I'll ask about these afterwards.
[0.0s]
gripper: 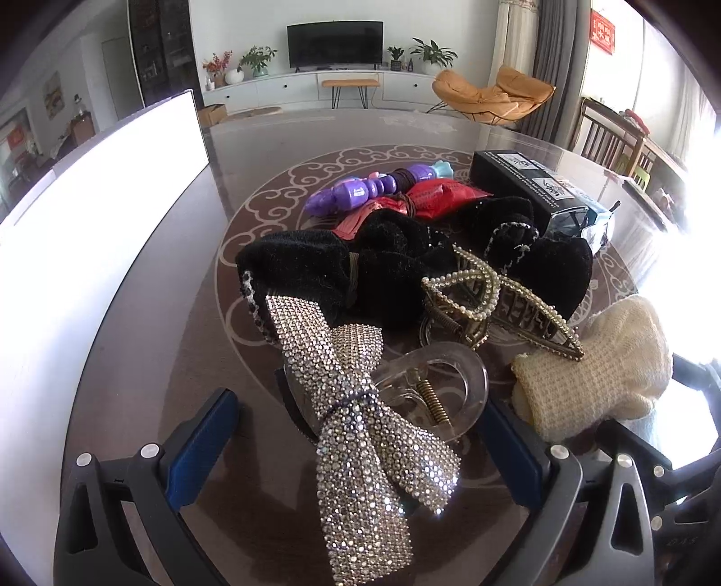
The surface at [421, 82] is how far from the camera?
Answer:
~182.8 centimetres
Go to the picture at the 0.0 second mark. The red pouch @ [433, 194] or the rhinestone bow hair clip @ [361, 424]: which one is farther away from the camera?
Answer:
the red pouch
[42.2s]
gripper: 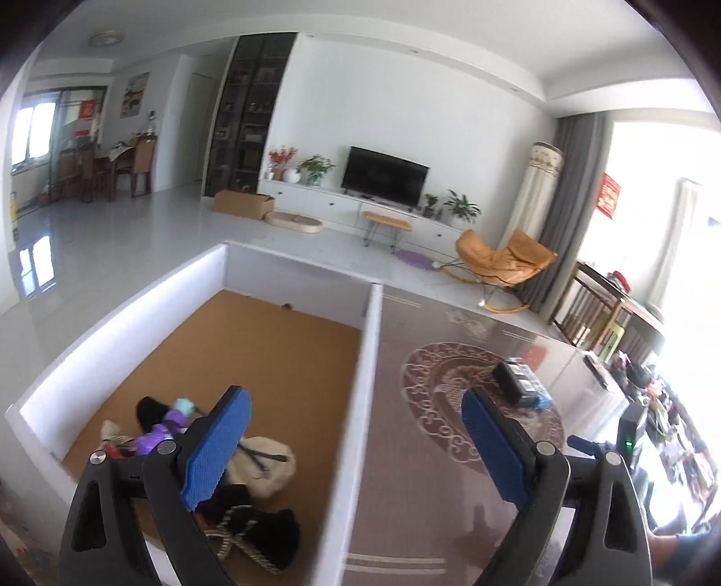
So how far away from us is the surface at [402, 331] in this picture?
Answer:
~54.1 centimetres
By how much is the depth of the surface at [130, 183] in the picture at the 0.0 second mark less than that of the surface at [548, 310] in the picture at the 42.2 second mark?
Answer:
210.6 centimetres
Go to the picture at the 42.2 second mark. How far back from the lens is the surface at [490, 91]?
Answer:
~211.2 centimetres
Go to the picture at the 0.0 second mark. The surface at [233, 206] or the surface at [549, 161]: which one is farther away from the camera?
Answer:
the surface at [549, 161]
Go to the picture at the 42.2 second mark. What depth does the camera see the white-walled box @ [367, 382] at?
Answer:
~26.9 centimetres
